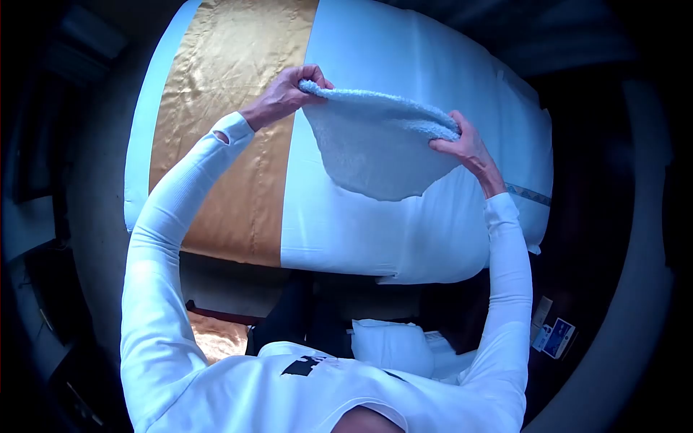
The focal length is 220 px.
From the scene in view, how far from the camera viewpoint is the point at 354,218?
669 mm

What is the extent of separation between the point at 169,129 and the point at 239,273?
2.446ft

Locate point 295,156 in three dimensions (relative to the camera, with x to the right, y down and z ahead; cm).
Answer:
(-12.8, -17.2, 60.8)

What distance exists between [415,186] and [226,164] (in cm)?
43.9

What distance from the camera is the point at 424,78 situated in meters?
0.623

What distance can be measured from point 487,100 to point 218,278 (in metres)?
1.523

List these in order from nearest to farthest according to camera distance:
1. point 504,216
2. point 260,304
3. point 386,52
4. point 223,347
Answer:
point 504,216 < point 386,52 < point 223,347 < point 260,304

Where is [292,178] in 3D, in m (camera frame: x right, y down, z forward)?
(-0.138, -0.107, 0.615)

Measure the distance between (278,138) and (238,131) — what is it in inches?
14.64

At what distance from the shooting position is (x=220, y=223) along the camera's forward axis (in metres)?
0.608

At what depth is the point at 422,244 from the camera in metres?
0.734

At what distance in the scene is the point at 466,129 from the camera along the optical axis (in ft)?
0.969

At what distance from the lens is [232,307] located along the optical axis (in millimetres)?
1028

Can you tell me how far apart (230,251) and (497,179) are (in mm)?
714

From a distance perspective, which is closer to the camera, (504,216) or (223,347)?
(504,216)

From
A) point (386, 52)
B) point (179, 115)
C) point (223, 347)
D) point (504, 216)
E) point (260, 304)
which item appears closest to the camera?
point (504, 216)

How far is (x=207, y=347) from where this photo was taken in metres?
0.733

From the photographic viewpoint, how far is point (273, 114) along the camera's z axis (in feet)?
0.863

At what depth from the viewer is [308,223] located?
2.119ft

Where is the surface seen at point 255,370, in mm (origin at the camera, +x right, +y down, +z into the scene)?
(-99, 178, 199)

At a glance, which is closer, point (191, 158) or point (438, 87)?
point (191, 158)

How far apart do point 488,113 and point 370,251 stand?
72.3 cm

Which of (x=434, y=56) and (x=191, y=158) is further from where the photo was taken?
(x=434, y=56)
